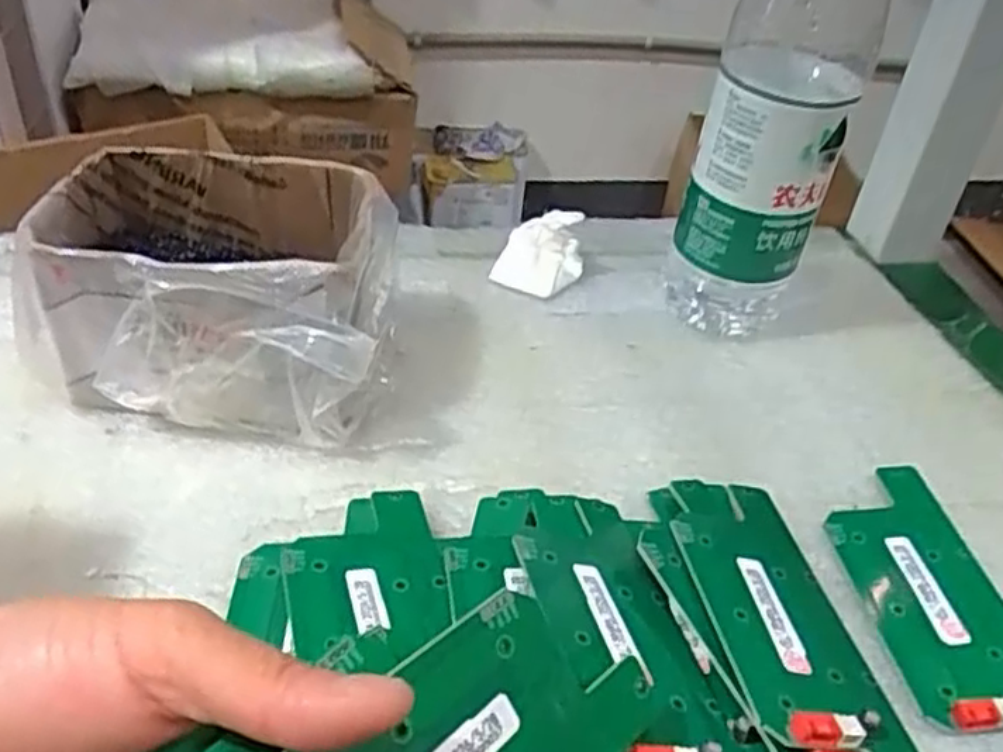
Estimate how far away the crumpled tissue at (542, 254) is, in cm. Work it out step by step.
Edge pixels: (490, 271), (582, 271)
Real size ~ 4.8 cm
Apparent size = 582 - 490 = 92 px
Focal length ~ 930 px
Distance from the camera = focal length * real size / apparent size = 930 * 4.8 / 92 = 48.5 cm
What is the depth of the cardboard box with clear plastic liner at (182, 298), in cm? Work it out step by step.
Edge pixels: (11, 291), (392, 291)
Real size ~ 16.0 cm
Apparent size = 392 - 11 = 381 px
Distance from the camera = focal length * real size / apparent size = 930 * 16.0 / 381 = 39.1 cm
